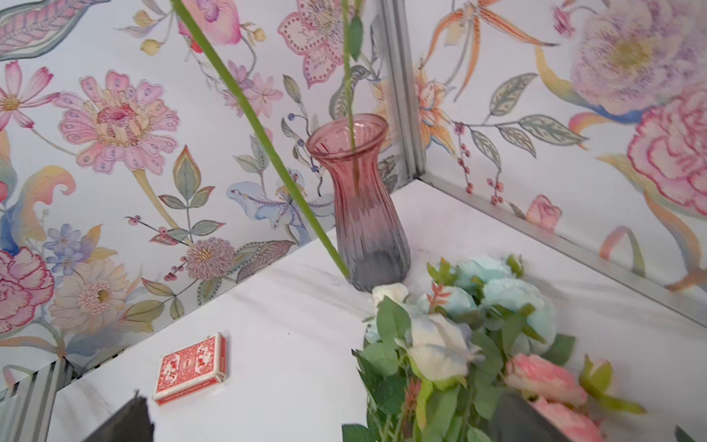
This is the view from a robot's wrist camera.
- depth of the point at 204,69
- About 500 mm
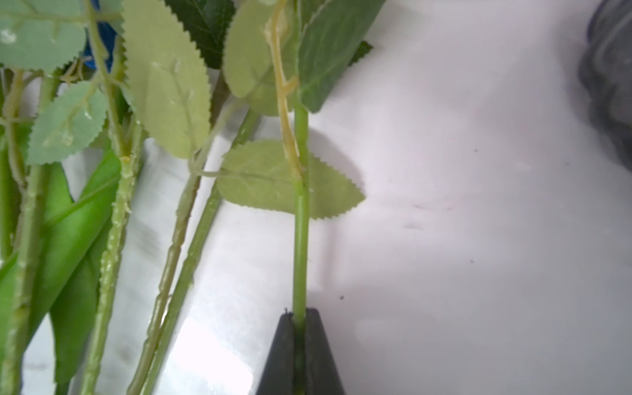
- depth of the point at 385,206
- About 102 mm
